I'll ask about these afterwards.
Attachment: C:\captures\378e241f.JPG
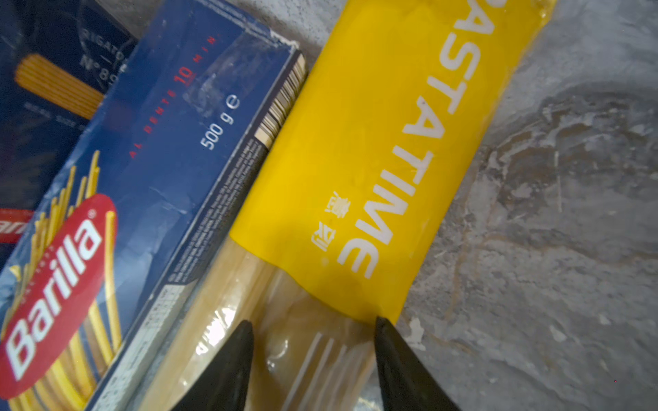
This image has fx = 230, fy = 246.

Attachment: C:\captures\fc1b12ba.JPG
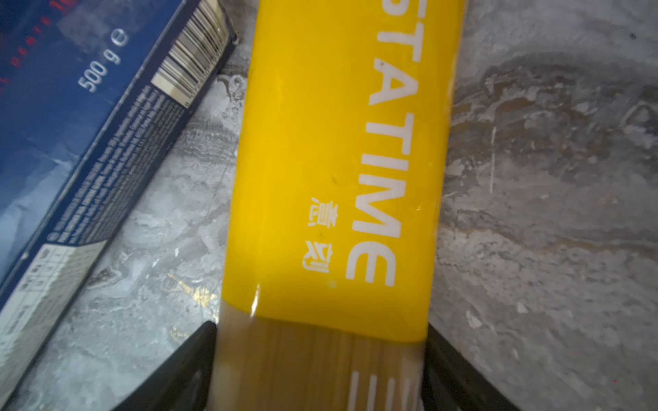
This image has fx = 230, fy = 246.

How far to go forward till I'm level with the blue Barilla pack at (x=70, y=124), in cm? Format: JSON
{"value_cm": 2.0}

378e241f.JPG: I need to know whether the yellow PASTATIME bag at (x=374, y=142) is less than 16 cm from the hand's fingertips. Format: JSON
{"value": true}

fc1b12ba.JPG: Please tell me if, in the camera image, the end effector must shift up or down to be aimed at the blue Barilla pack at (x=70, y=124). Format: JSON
{"value": "up"}

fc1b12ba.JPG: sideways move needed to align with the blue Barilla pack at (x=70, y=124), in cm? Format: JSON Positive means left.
{"left_cm": 8.6}

